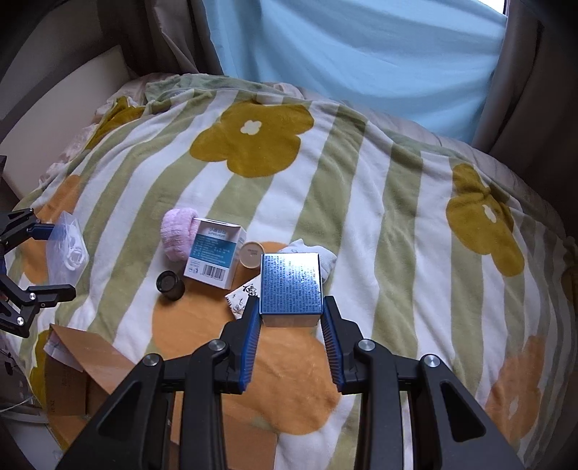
1. What is the distance between the camera and the spot at 190,168?
38.5 cm
2. How far does the camera sit from the spot at 241,111?
48.1 cm
3. From the camera's point of view, is the spot at 444,189 more than 90 cm away? Answer yes or no.
no
4. Estimate the distance between the camera and the spot at 255,187.
36.6 cm
5. How far from the camera would you say the spot at 423,286 is?
28.6 cm
